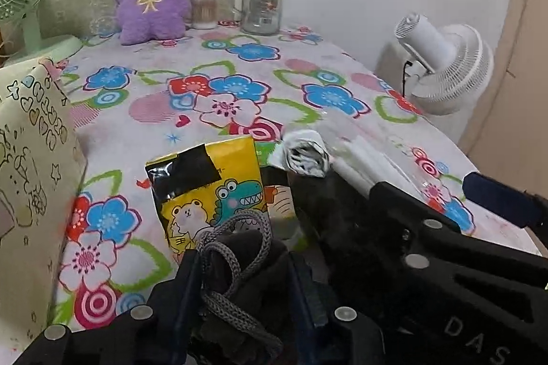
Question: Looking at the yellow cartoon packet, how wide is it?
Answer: 4.8 cm, roughly.

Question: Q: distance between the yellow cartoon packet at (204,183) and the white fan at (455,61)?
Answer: Approximately 75.8 cm.

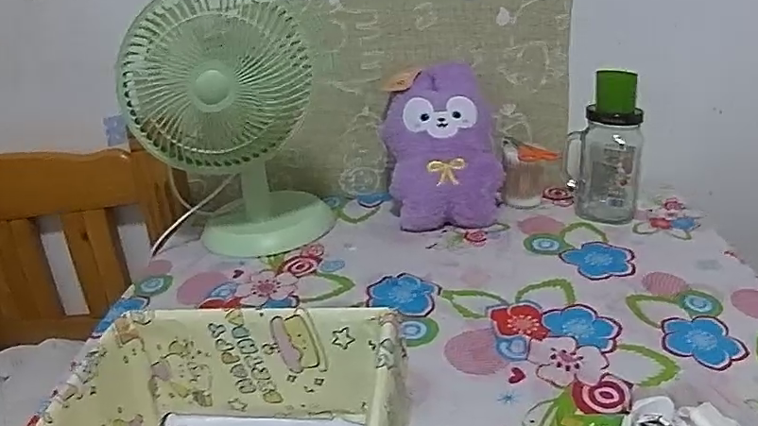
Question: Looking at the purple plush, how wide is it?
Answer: 12.7 cm, roughly.

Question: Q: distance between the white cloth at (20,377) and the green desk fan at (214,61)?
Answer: Approximately 46.9 cm.

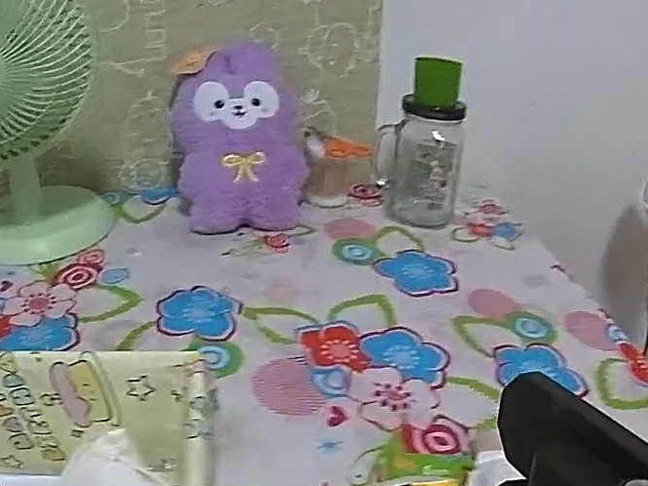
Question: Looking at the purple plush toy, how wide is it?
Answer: 12.7 cm, roughly.

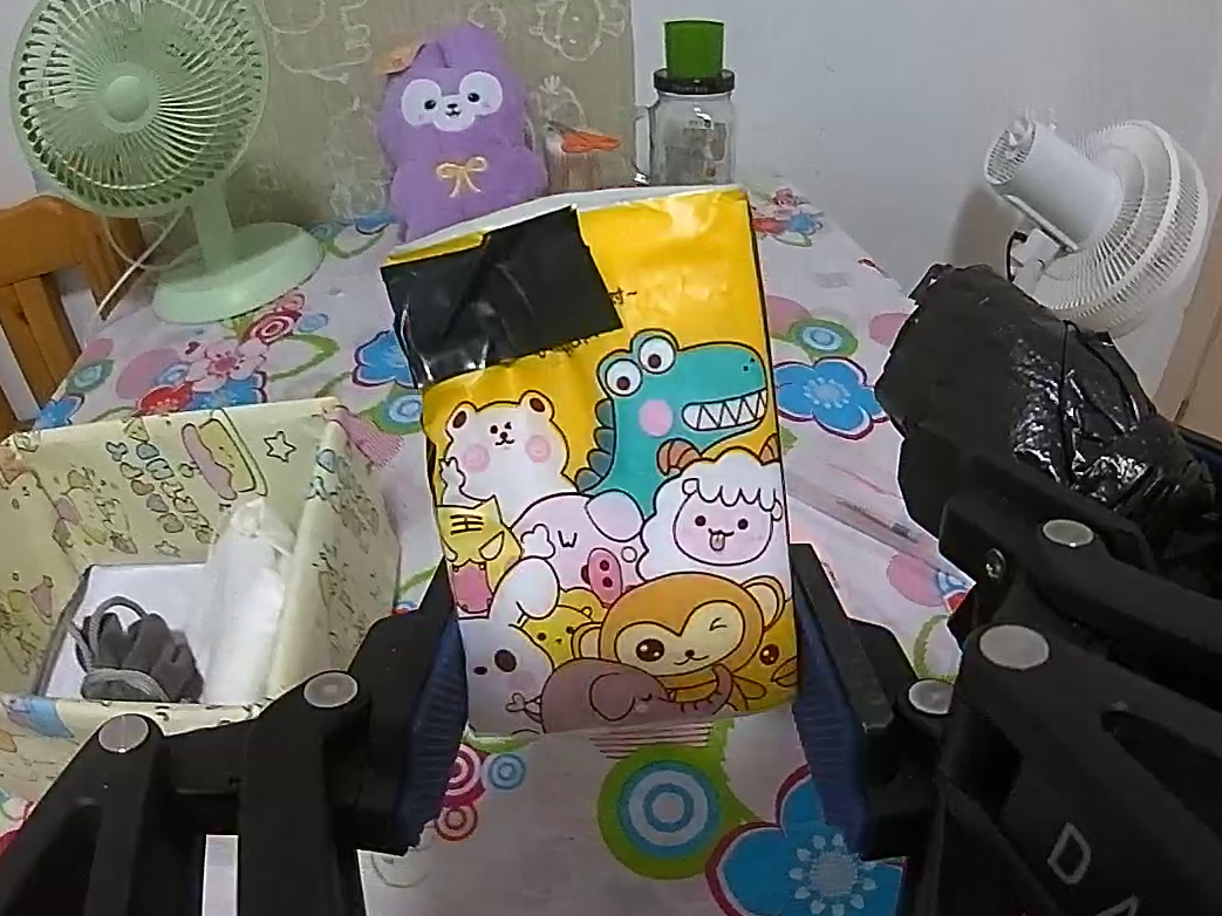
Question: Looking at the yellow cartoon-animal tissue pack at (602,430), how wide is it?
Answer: 4.6 cm, roughly.

